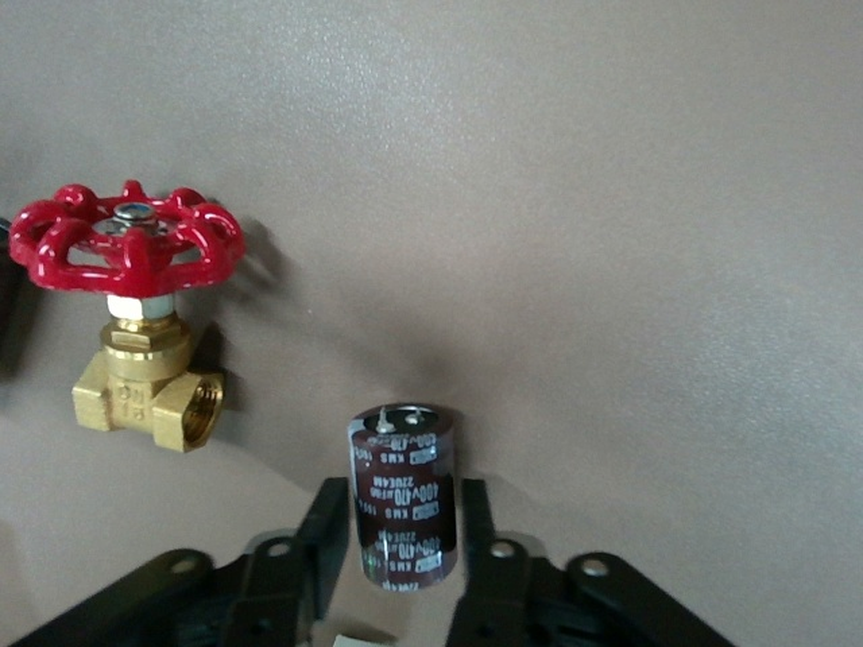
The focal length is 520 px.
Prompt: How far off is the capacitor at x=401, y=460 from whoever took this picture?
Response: The z-distance from the camera to the capacitor at x=401, y=460 is 5.5 in.

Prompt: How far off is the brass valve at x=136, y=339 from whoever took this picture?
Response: The z-distance from the camera to the brass valve at x=136, y=339 is 5.6 in.

